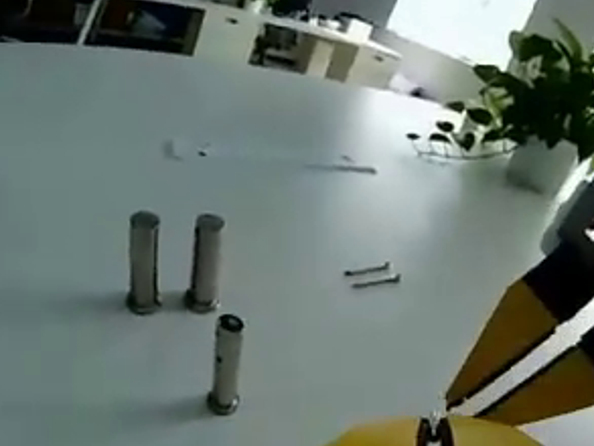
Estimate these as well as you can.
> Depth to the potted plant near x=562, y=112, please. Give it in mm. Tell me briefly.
Looks like 678 millimetres.
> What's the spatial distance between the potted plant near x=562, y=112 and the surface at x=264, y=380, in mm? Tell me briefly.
~735 millimetres
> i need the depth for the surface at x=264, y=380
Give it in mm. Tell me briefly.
250 millimetres, roughly.
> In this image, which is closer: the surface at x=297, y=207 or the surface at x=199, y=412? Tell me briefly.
The surface at x=199, y=412 sits closer.
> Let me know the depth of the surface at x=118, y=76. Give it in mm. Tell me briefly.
Depth: 714 millimetres.
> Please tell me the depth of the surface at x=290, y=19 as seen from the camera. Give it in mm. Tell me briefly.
I'd estimate 3172 millimetres.
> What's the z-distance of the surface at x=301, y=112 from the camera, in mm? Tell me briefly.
I'd estimate 785 millimetres.
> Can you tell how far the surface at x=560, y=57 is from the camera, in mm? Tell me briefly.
The surface at x=560, y=57 sits about 682 millimetres away.
